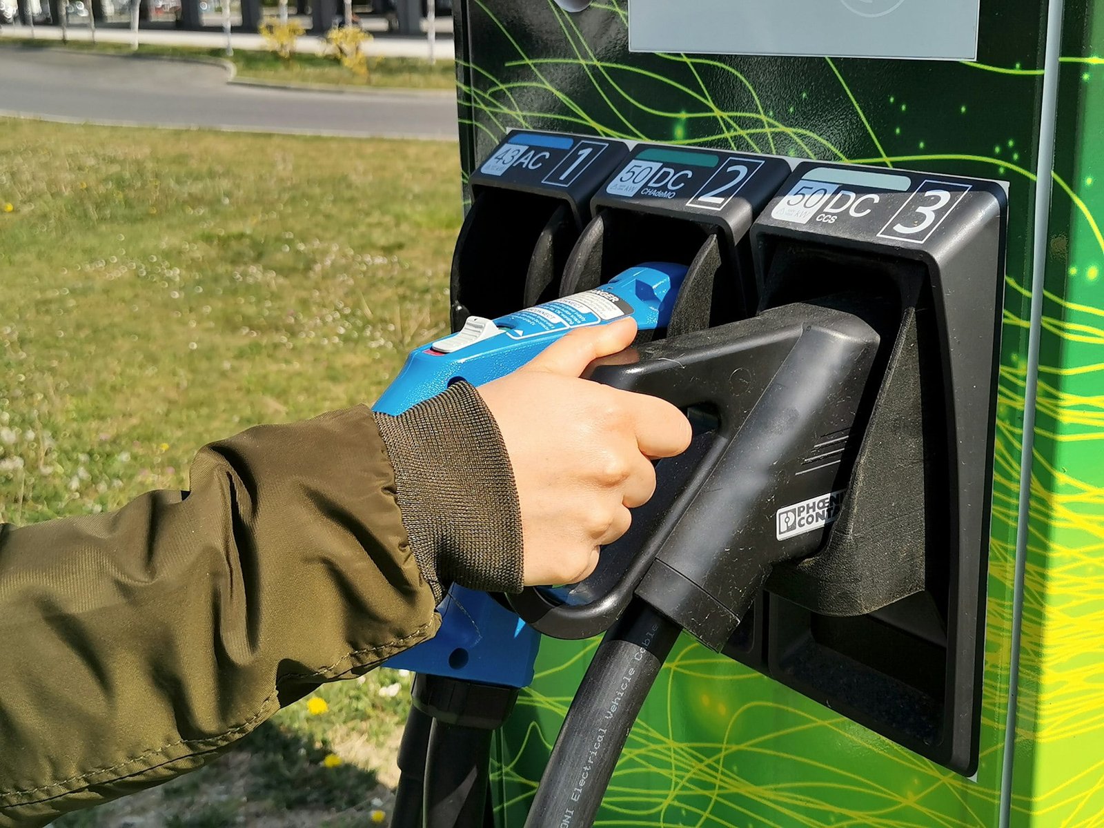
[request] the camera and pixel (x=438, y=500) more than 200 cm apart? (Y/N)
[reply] N.
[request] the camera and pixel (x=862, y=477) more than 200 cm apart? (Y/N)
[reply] N.
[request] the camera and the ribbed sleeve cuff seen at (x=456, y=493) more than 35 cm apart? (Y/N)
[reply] Y.
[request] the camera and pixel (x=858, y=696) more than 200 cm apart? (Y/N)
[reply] N.
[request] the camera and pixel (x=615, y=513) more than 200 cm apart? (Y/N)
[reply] N.
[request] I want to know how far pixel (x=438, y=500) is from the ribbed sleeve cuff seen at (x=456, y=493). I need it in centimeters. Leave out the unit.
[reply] 1
